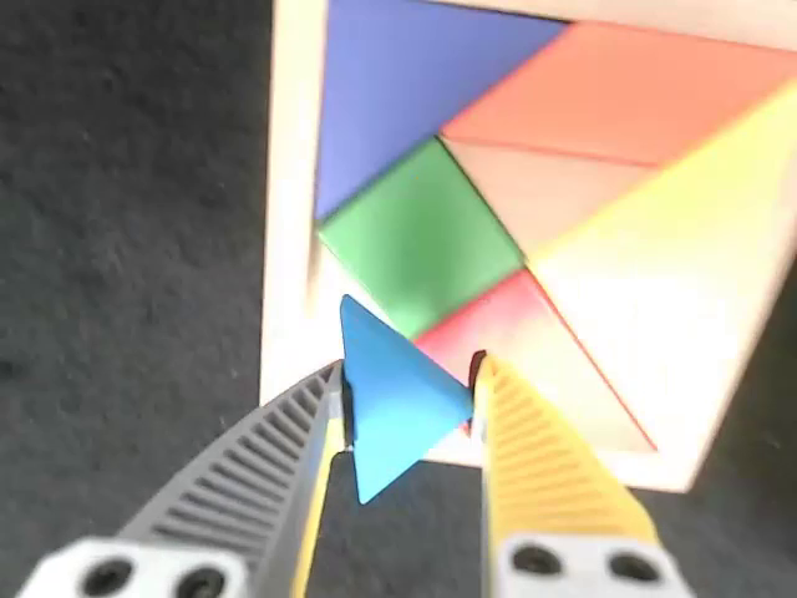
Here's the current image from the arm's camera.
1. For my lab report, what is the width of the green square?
3.8 centimeters
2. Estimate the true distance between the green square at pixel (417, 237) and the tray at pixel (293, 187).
3.3 centimeters
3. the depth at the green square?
14.2 centimeters
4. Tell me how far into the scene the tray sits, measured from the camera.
13.9 centimeters
